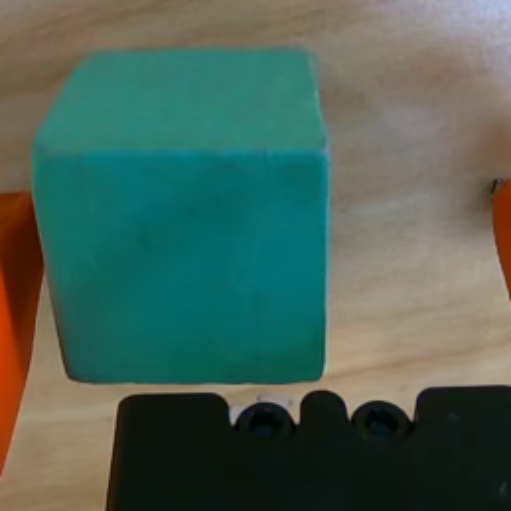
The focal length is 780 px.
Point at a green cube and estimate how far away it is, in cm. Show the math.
Position in the image: (178, 162)
Edges: (38, 216), (328, 216)
Size in the image = 328 - 38 = 290 px
Actual size ≈ 3.9 cm
Distance from the camera = focal length × actual size / size in the image = 780 × 3.9 / 290 = 10.5 cm
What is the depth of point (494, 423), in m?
0.073
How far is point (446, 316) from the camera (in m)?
0.162
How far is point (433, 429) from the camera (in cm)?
7.2
